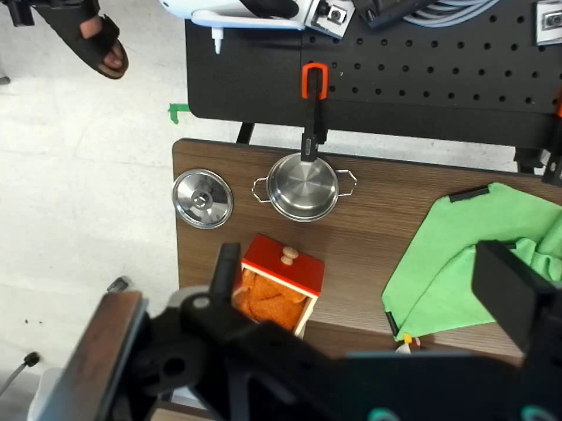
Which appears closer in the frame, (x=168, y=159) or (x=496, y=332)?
(x=496, y=332)

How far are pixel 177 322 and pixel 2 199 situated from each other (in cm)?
201.2

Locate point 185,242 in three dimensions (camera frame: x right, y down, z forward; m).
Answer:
(-0.159, 0.054, 0.720)

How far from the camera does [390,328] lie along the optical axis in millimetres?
691

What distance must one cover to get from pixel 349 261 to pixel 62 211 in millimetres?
1465

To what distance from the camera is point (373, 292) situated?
2.206 feet

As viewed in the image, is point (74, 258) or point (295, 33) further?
point (74, 258)

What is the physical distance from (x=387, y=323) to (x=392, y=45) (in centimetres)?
42.2

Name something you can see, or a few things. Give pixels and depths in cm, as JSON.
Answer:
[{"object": "cloth", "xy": [451, 245], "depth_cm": 60.9}]

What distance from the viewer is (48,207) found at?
1750mm

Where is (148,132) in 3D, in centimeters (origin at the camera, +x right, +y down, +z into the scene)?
(-46.4, -27.4, 151.3)

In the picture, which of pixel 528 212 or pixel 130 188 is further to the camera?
pixel 130 188

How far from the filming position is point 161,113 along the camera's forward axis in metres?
1.473

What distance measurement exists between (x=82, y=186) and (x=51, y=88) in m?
0.367

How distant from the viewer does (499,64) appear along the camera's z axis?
0.478 meters

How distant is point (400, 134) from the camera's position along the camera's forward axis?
0.539 m

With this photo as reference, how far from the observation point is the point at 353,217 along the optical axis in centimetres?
63.1

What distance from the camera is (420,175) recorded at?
0.584m
